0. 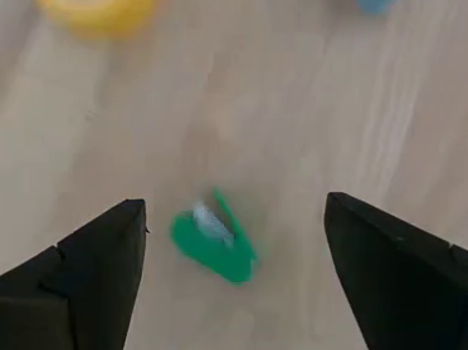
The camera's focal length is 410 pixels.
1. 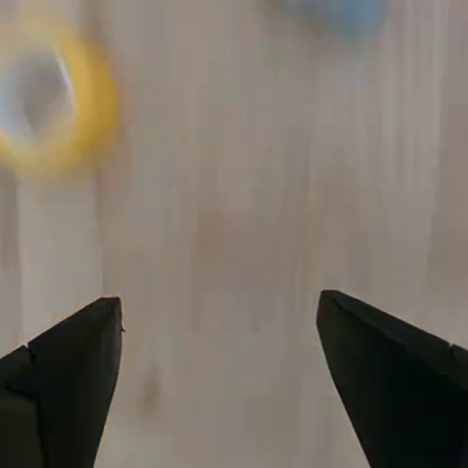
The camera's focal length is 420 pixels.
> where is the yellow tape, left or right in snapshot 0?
Left.
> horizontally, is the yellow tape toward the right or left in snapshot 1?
Left.
